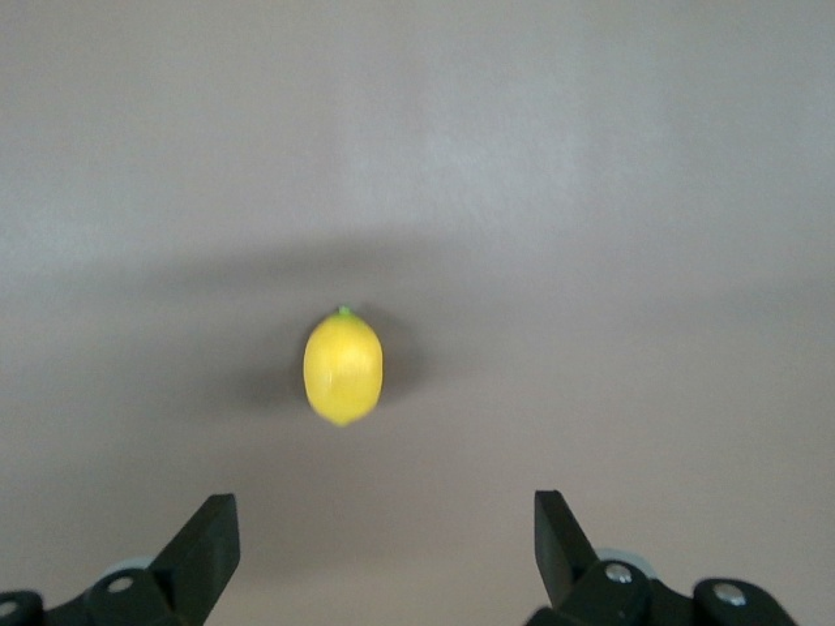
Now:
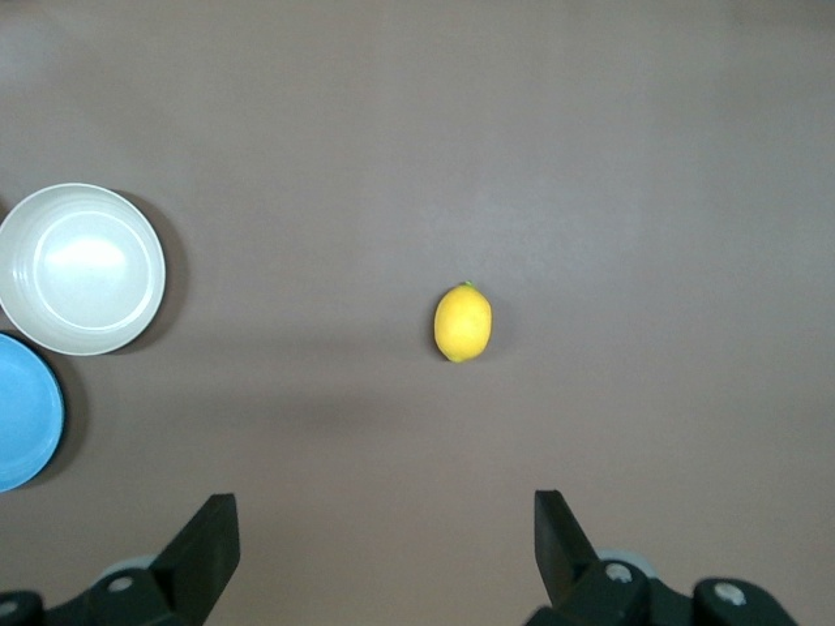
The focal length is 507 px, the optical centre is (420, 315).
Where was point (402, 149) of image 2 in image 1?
[216, 126]
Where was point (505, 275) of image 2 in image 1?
[398, 286]
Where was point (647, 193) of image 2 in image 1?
[586, 138]
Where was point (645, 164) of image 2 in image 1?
[577, 95]
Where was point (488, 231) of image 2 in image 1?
[364, 228]
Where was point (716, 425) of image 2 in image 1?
[709, 438]
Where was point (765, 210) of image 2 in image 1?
[757, 138]
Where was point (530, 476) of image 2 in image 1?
[473, 536]
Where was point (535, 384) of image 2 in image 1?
[462, 423]
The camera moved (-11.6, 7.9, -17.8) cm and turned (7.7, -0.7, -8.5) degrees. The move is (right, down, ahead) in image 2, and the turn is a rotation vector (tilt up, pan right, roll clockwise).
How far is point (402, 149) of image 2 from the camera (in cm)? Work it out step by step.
Same point in image 1: (216, 126)
Lens distortion: small
Corrected for the turn = (216, 126) rotated by (-7.7, 0.7, 8.5) degrees = (255, 175)
Parallax in x = 255 - 402 = -147 px
Pixels from centre = 255 - 420 = -165 px
Depth = (focal length * move right - pixels from centre * move ahead) / parallax = (507 * (-11.6) - (-165) * (-17.8)) / (-147) = (-5881.2 - 2937) / (-147) = -8818.2 / (-147) = 60.0 cm
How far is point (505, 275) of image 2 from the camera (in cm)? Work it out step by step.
Same point in image 1: (398, 286)
Lens distortion: small
Corrected for the turn = (398, 286) rotated by (-7.7, 0.7, 8.5) degrees = (404, 352)
Parallax in x = 404 - 505 = -101 px
Pixels from centre = 404 - 420 = -16 px
Depth = (focal length * move right - pixels from centre * move ahead) / parallax = (507 * (-11.6) - (-16) * (-17.8)) / (-101) = (-5881.2 - 284.8) / (-101) = -6166 / (-101) = 61.0 cm
